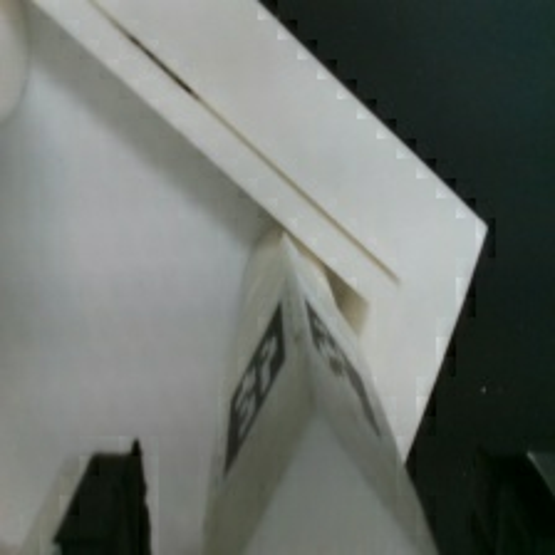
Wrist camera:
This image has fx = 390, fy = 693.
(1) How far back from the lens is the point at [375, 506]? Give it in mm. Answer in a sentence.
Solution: In this image, the depth of the point at [375, 506] is roughly 64 mm.
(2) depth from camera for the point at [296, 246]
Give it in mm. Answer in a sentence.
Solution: The point at [296, 246] has a depth from the camera of 125 mm.
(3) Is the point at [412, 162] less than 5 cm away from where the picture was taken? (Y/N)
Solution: N.
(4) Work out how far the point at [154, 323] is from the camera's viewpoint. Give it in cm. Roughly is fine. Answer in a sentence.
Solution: The point at [154, 323] lies at roughly 15 cm from the camera.
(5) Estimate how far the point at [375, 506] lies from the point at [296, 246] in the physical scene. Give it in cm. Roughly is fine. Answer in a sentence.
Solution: Going straight from the point at [296, 246] to the point at [375, 506] covers 7 cm.
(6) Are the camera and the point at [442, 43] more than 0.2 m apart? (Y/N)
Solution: N.
